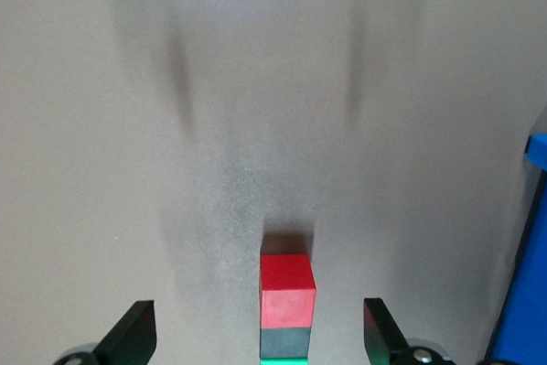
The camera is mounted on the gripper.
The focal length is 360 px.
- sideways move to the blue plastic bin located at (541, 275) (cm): 19.2 right
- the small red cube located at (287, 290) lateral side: right
